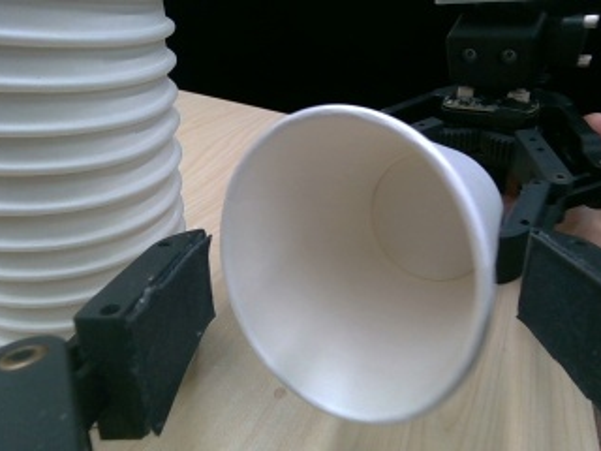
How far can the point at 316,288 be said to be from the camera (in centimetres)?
14.4

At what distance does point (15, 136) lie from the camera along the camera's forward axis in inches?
4.49

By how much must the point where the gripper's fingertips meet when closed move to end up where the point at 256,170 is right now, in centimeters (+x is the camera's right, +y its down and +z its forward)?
(-3.0, -2.4, 0.7)

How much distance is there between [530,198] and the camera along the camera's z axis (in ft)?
0.470

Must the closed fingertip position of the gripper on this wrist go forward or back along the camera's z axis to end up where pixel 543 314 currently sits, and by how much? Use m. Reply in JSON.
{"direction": "back", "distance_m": 0.039}

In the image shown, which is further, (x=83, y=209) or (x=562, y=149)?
(x=562, y=149)

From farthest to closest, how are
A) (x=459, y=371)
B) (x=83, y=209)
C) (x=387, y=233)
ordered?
(x=387, y=233) → (x=83, y=209) → (x=459, y=371)

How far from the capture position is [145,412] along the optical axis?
0.225 feet

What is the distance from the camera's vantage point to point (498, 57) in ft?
0.611

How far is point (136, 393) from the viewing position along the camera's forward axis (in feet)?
0.221

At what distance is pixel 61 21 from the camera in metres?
0.109

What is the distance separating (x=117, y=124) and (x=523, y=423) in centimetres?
22.5

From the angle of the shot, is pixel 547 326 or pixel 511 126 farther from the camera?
pixel 511 126

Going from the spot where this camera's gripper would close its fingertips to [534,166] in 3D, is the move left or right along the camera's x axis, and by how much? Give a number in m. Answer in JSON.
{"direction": "right", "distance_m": 0.080}

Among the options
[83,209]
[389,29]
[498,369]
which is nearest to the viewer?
[83,209]

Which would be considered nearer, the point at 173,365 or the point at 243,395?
the point at 173,365

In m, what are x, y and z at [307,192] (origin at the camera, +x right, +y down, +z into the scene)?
(0.002, -0.011, 0.137)

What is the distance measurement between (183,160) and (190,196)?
79 mm

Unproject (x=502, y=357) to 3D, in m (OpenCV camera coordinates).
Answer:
(0.120, 0.079, 0.234)

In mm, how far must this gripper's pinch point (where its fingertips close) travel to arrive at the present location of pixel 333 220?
38

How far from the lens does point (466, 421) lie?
0.646 feet

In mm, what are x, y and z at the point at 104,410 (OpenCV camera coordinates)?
(-32, 30, 68)

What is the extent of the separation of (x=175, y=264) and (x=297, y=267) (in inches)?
2.62

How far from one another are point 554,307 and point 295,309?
0.084 meters

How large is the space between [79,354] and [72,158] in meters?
0.077

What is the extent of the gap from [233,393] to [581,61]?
228mm

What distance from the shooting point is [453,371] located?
9.6 centimetres
